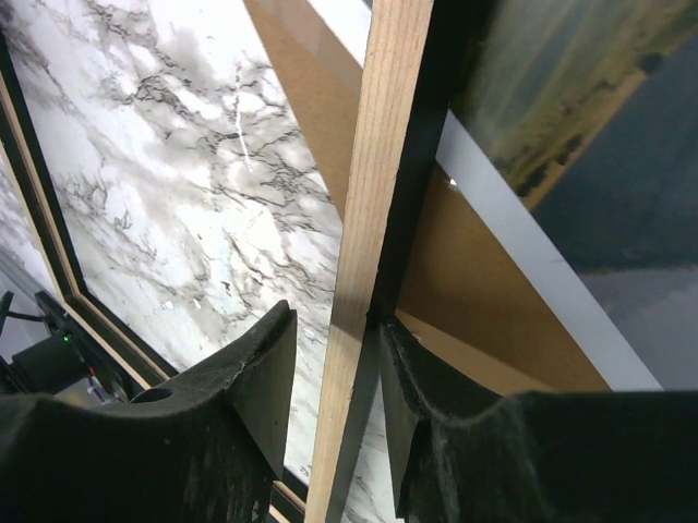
Input: What is the distance between the camera and the brown board at pixel x=480, y=283?
Output: about 5.2 in
Input: From where this photo was taken, how far away is point x=229, y=472?
Output: about 2.8 in
Input: Would you say point x=416, y=260 is behind point x=237, y=96, depth-wise, from the camera's view? True or false?
Output: false
Input: Check the photo: how much farther is point x=444, y=165 than point x=428, y=39?
Output: about 1.0 in
Input: Point x=549, y=382 is how far from the camera?
Output: about 5.3 in
Input: Depth to point x=398, y=331, please.
Output: about 4.6 in
